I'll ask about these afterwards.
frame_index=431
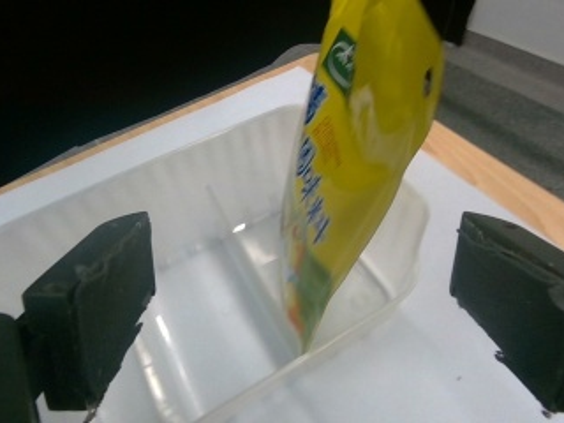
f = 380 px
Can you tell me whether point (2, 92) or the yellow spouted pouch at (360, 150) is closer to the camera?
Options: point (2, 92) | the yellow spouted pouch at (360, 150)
the yellow spouted pouch at (360, 150)
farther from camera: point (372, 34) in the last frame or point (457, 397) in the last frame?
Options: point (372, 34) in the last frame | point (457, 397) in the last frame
point (457, 397) in the last frame
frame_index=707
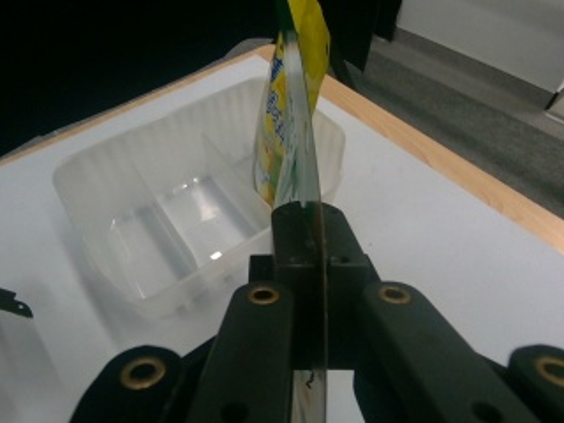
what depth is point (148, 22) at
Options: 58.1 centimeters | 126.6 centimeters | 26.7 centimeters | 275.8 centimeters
126.6 centimeters
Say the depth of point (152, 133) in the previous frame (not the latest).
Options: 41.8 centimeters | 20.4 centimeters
41.8 centimeters
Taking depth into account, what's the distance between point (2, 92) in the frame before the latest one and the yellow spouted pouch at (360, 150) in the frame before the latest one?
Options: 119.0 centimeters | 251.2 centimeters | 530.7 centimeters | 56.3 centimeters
119.0 centimeters
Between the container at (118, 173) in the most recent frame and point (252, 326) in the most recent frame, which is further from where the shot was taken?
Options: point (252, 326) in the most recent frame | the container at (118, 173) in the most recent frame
the container at (118, 173) in the most recent frame
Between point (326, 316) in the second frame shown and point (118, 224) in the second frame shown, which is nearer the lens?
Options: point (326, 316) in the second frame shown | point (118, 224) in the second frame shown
point (326, 316) in the second frame shown
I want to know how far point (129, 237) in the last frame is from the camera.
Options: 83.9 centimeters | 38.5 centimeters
38.5 centimeters
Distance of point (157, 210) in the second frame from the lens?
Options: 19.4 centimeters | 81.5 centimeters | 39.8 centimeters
39.8 centimeters
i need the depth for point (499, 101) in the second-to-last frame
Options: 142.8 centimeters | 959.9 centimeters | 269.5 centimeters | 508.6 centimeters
142.8 centimeters
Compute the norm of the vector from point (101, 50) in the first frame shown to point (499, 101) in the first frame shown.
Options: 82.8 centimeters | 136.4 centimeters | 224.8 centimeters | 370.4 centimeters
136.4 centimeters
